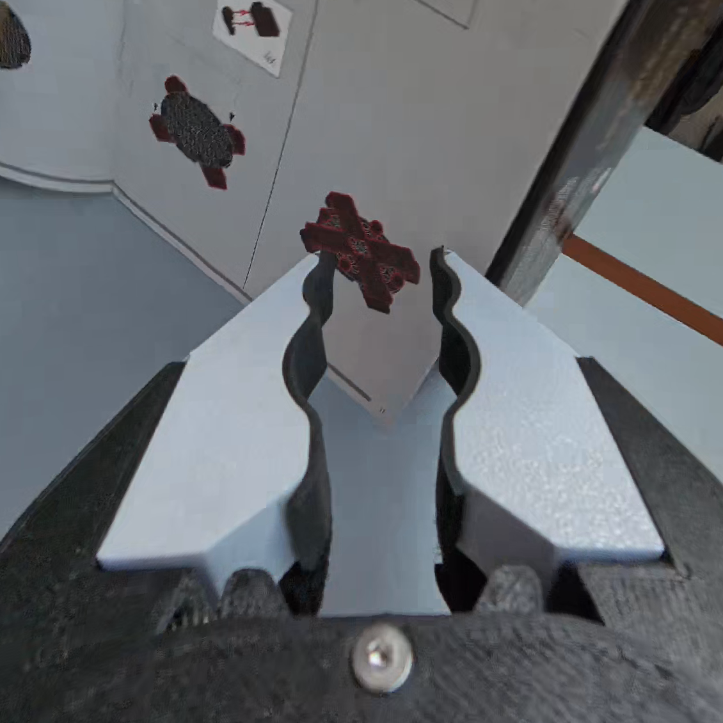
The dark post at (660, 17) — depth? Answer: Roughly 11 centimetres.
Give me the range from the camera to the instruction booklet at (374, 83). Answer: Roughly 16 centimetres.
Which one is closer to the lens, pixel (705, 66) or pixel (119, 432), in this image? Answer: Pixel (119, 432).
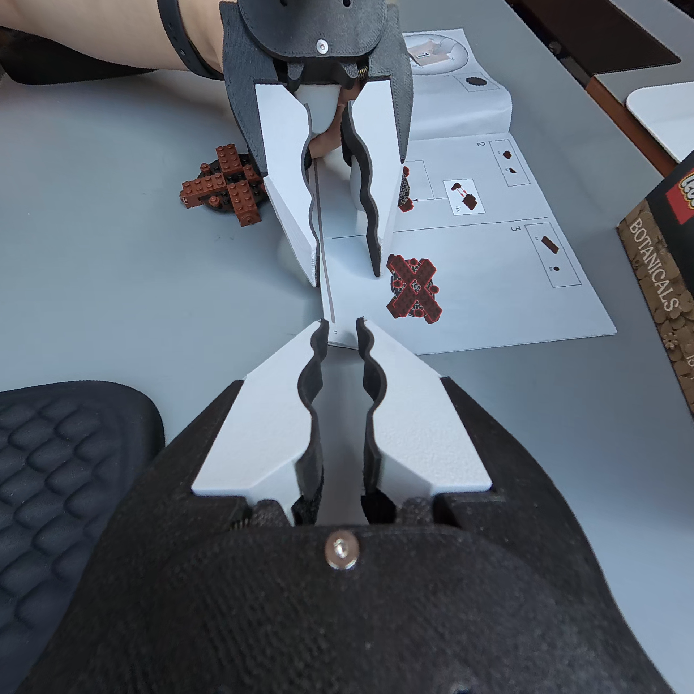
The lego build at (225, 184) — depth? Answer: Roughly 22 centimetres.
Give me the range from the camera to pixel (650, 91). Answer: Roughly 27 centimetres.
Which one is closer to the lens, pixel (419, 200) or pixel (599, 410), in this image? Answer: Pixel (599, 410).
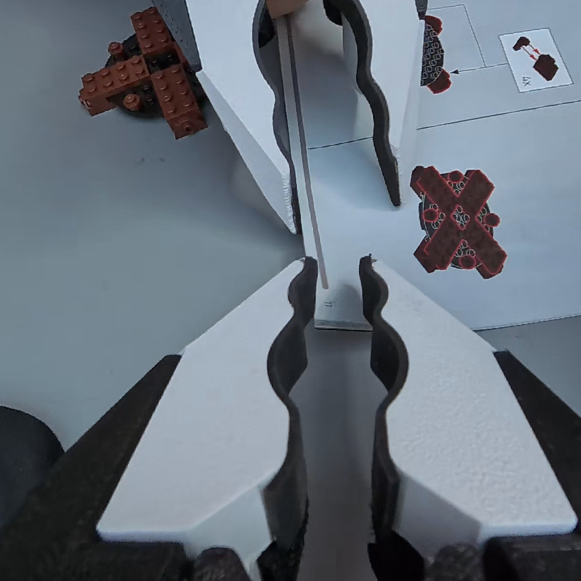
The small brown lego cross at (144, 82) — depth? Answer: Roughly 24 centimetres.
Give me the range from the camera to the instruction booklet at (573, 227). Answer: Roughly 17 centimetres.
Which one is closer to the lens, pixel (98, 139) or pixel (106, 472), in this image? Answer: Pixel (106, 472).
